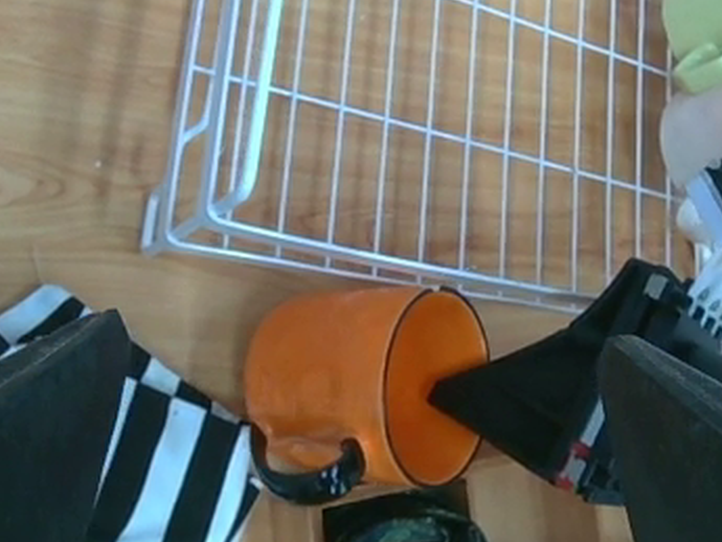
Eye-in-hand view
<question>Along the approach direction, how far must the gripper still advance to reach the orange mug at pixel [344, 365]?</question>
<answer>Roughly 101 mm ahead of the tips.</answer>
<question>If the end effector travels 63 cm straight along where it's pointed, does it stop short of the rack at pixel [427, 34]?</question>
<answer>No</answer>
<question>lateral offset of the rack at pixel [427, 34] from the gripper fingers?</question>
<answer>From here, 32 mm right.</answer>
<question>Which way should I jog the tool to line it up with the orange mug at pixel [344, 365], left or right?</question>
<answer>It's left for the orange mug at pixel [344, 365].</answer>
